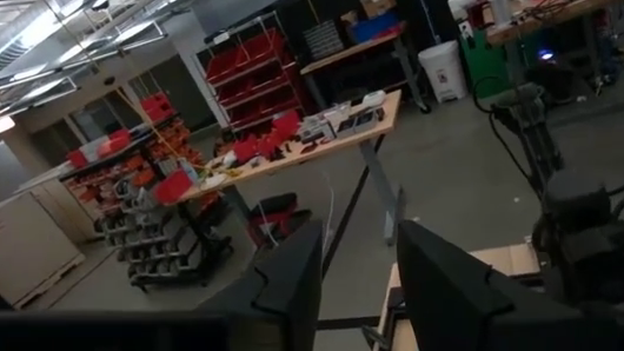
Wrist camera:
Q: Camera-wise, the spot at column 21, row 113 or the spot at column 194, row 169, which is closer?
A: Should be the spot at column 194, row 169.
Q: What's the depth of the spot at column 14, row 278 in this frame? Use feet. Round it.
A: The depth is 15 feet.
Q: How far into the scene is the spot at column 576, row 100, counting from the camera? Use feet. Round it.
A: That's 8 feet.
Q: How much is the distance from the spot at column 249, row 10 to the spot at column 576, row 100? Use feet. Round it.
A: Straight line: 16 feet.
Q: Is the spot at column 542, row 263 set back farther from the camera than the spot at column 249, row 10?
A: No.
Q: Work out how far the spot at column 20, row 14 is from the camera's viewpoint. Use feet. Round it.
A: It's about 17 feet away.
